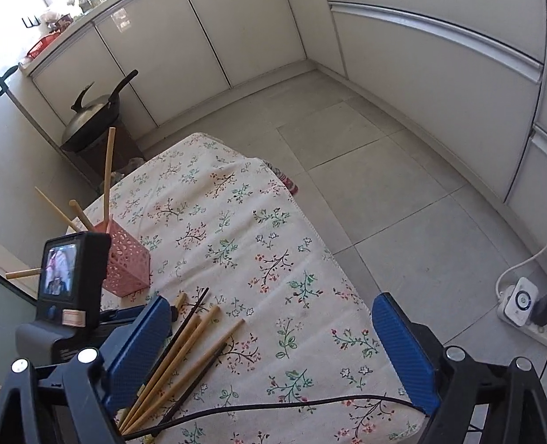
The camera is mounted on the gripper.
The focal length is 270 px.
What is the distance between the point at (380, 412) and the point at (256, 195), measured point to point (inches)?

13.3

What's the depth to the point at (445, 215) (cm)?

57.4

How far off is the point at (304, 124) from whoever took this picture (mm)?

978

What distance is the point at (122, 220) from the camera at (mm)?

497

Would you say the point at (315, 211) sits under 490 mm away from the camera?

no

